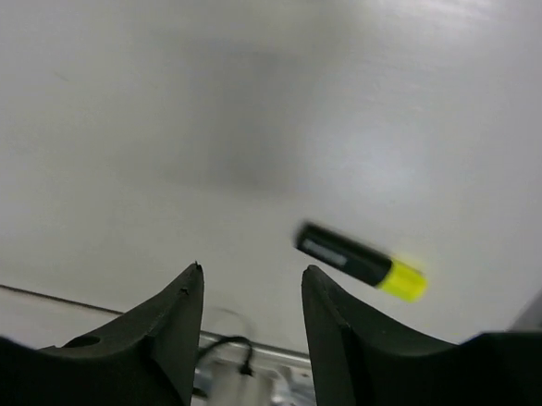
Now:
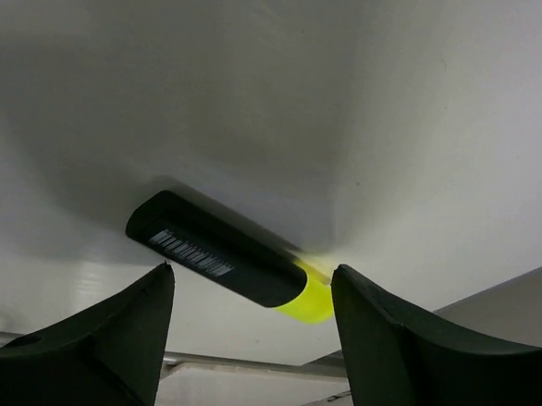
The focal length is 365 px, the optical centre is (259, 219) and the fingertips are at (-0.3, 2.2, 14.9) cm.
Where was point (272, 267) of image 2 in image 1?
[365, 255]
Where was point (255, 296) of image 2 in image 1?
[366, 279]
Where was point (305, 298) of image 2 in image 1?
[399, 279]
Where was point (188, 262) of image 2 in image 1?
[325, 259]
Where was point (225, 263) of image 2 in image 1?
[344, 259]
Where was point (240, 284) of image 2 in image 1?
[355, 271]
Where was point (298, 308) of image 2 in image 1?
[399, 288]
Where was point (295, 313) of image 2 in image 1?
[397, 293]
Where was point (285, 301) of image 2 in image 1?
[381, 281]
